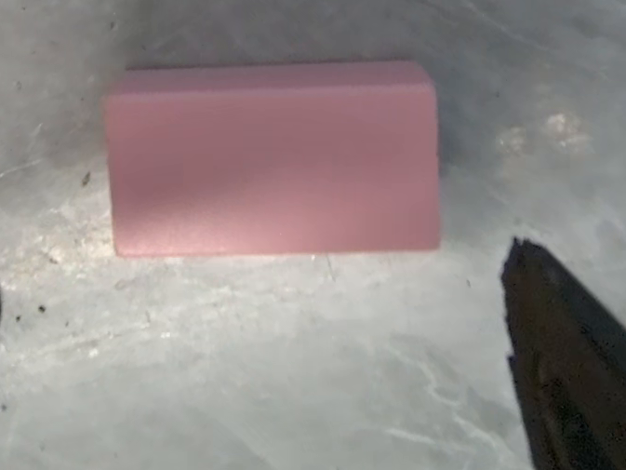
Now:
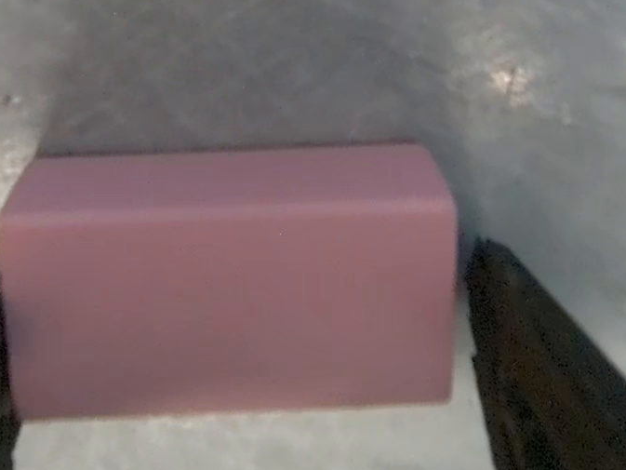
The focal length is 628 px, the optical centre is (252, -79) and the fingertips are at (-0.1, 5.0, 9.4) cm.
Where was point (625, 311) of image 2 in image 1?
[592, 208]
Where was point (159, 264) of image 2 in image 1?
[224, 130]
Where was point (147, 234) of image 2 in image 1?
[215, 106]
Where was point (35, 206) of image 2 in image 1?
[132, 90]
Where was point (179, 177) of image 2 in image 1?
[237, 76]
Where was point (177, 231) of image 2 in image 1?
[236, 104]
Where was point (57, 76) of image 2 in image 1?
[147, 8]
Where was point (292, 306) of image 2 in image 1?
[320, 165]
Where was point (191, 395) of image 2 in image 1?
[246, 234]
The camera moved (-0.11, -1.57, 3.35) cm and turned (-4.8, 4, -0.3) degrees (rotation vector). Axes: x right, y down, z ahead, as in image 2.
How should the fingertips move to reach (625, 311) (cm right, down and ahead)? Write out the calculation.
Same point in image 1: (592, 208)
Lens distortion: small
Without the rotation = (592, 208) rotated by (4.8, -4, 0.3) degrees = (526, 140)
Parallax in y = 140 - 311 = -171 px
Pixels from centre = 140 - (-79) = 219 px
Depth = (focal length * move down - pixels from centre * move ahead) / parallax = (628 * (-1.57) - 219 * 3.35) / (-171) = (-985.96 - 733.65) / (-171) = -1719.61 / (-171) = 10.1 cm
Right of the camera: about 6.0 cm
Down from the camera: about 5.9 cm
Offset = (right, down, depth) - fingertips = (6.0, 5.9, 10.1) - (-0.1, 5.0, 9.4) = (6.1, 0.9, 0.7) cm
Between the fingers? no
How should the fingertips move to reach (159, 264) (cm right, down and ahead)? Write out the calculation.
Same point in image 1: (224, 130)
Lens distortion: small
Without the rotation = (224, 130) rotated by (4.8, -4, 0.3) degrees = (180, 74)
Parallax in y = 74 - 264 = -190 px
Pixels from centre = 74 - (-79) = 153 px
Depth = (focal length * move down - pixels from centre * move ahead) / parallax = (628 * (-1.57) - 153 * 3.35) / (-190) = (-985.96 - 512.55) / (-190) = -1498.51 / (-190) = 7.9 cm
Right of the camera: about -1.2 cm
Down from the camera: about 4.1 cm
Offset = (right, down, depth) - fingertips = (-1.2, 4.1, 7.9) - (-0.1, 5.0, 9.4) = (-1.1, -0.9, -1.5) cm
Between the fingers? maybe
